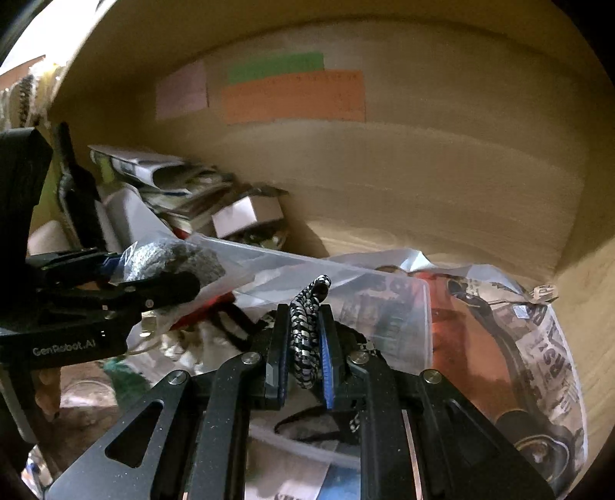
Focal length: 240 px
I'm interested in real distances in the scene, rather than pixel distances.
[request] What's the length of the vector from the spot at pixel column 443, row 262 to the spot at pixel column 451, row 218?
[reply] 2.6 inches
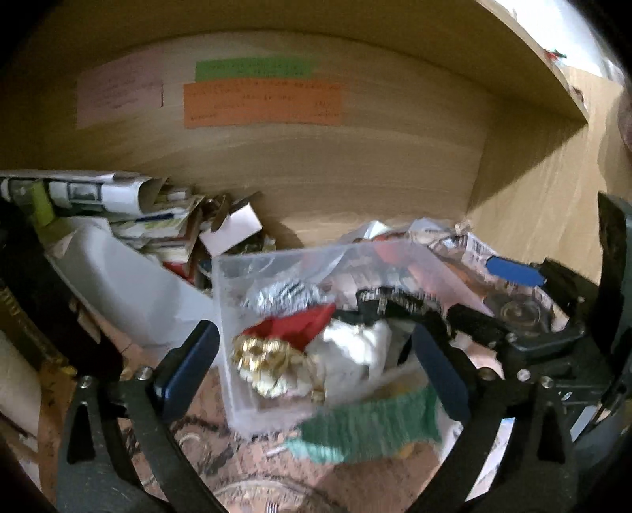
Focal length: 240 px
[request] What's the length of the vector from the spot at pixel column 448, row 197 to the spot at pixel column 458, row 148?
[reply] 4.0 inches
